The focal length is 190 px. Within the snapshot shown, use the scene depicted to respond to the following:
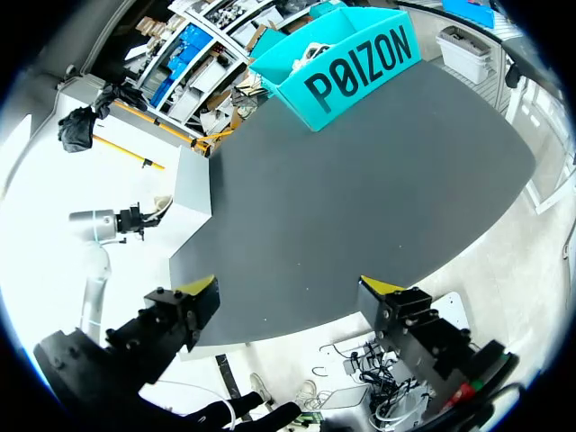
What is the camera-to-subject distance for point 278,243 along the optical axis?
39.3 cm

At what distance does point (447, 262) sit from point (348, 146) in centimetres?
28.6

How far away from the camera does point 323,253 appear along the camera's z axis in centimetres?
32.9

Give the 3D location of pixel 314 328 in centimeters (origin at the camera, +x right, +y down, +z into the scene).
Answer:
(15.9, 71.5, 102.3)

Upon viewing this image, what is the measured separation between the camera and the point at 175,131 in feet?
5.837

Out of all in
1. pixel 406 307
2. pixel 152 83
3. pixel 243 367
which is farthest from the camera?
pixel 152 83

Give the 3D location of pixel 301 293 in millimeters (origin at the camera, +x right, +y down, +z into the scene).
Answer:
(22, 147, 331)

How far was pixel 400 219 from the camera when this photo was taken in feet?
0.877

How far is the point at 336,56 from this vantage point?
0.263m

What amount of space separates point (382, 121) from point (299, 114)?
0.588ft

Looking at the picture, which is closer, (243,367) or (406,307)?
(406,307)

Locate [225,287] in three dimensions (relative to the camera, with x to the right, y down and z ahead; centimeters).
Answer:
(-16.6, 19.1, 45.1)

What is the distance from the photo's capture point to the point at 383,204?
289 mm

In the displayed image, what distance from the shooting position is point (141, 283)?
103.6 centimetres

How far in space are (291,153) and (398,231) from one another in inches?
11.93

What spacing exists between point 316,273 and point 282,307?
102mm

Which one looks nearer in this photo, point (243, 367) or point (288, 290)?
point (288, 290)

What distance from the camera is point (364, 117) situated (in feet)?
1.154

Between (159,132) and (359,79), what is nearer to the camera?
(359,79)

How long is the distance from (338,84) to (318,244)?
1.088 ft

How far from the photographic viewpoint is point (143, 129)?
63.21 inches

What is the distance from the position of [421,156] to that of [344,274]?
25.1 cm

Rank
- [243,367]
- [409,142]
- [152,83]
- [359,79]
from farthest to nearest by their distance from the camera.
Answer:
[152,83], [243,367], [359,79], [409,142]
